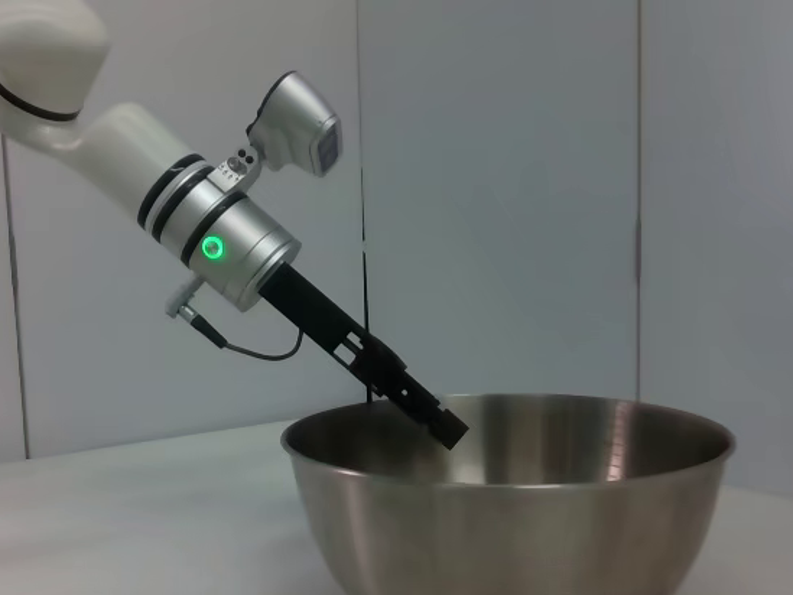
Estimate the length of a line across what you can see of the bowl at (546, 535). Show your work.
Actual size ≈ 18.2 cm
Edges: (308, 518), (706, 528)
Size in pixels = √((706 − 308)² + (528 − 518)²) = 398 px
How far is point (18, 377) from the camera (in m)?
0.827
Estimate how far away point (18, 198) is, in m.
0.811
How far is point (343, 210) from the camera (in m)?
1.023
